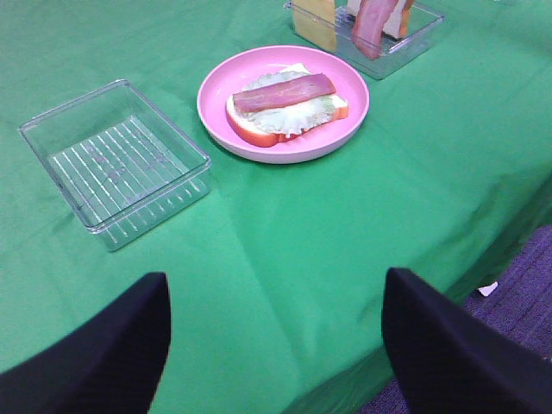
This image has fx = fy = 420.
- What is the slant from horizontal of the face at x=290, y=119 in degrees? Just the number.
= 10
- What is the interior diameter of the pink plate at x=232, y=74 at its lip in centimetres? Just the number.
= 19
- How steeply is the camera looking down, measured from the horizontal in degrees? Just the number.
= 52
